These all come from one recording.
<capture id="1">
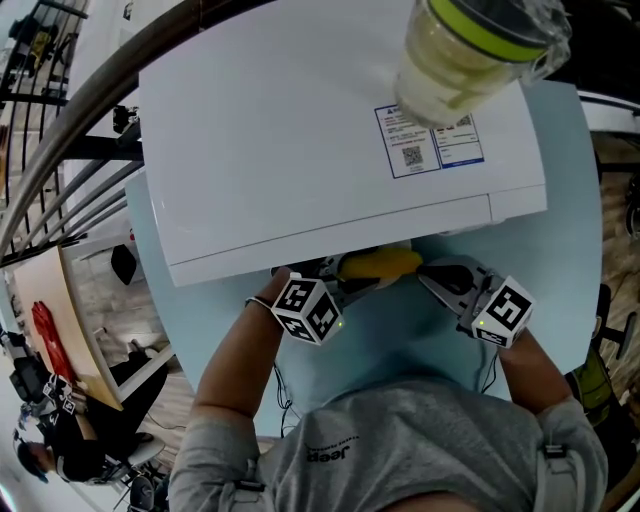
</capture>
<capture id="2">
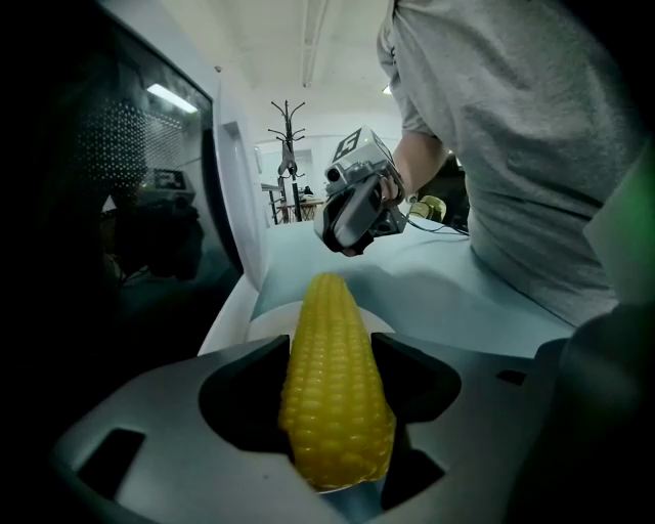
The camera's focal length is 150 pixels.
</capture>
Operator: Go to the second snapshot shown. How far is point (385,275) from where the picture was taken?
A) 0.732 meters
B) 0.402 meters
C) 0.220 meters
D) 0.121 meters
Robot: C
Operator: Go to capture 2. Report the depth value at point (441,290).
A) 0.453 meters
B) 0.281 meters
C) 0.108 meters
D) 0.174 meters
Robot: D
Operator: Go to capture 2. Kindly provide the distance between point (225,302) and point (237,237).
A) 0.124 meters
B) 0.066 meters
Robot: B
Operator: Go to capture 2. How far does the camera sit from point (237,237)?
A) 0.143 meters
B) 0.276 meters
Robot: A
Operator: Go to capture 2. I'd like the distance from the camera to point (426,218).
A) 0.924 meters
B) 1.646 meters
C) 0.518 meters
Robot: A
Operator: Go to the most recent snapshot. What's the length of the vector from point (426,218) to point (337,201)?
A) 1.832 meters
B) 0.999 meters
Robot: B
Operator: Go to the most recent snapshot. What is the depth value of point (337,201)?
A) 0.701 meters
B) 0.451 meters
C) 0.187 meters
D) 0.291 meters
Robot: C
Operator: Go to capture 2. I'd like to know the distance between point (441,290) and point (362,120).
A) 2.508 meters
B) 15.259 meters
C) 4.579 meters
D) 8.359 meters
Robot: C
